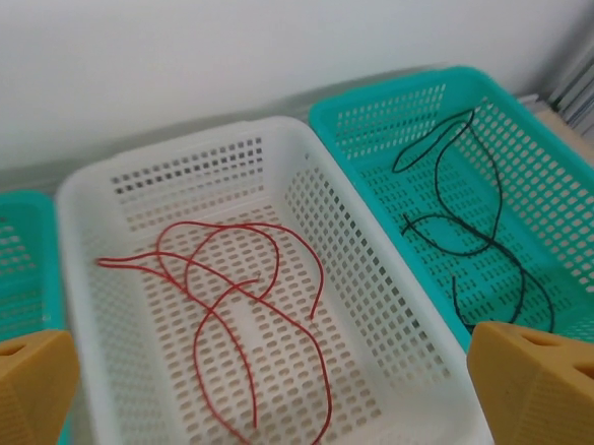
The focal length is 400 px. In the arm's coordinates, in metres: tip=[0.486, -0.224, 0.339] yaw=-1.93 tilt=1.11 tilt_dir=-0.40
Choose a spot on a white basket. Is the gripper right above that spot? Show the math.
White basket: pixel (401, 384)
Going straight down, the gripper lands: below the picture
Gap right in the picture ≈ 0.144 m
Gap up in the picture ≈ 0.053 m
Picture right, in the arm's axes = (cos(yaw), sin(yaw)) = (cos(-1.93), sin(-1.93)) = (-0.352, -0.936)
Picture up, in the arm's axes = (-sin(yaw), cos(yaw)) = (0.936, -0.352)
Move = gap right × picture right + gap up × picture up = 0.144 × (-0.352, -0.936) + 0.053 × (0.936, -0.352) = (-0.001, -0.153) m
Goal = tip + move = (0.486, -0.224) + (-0.001, -0.153) = (0.485, -0.377) m
Distance to move = √((-0.001)² + (-0.153)²) = 0.153 m
Lined up (within 0.02 m)? 0.153 ≥ 0.02, so no
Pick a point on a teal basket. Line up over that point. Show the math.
Teal basket: pixel (3, 295)
Going straight down, the gripper lands: below the picture
Gap right in the picture ≈ -0.246 m
Gap up in the picture ≈ 0.134 m
Picture right, in the arm's axes = (cos(yaw), sin(yaw)) = (cos(-1.93), sin(-1.93)) = (-0.352, -0.936)
Picture up, in the arm's axes = (-sin(yaw), cos(yaw)) = (0.936, -0.352)
Move = gap right × picture right + gap up × picture up = -0.246 × (-0.352, -0.936) + 0.134 × (0.936, -0.352) = (0.212, 0.183) m
Goal = tip + move = (0.486, -0.224) + (0.212, 0.183) = (0.698, -0.041) m
Distance to move = √(0.212² + 0.183²) = 0.280 m
Lined up before moving (within 0.02 m)? 0.280 ≥ 0.02, so no
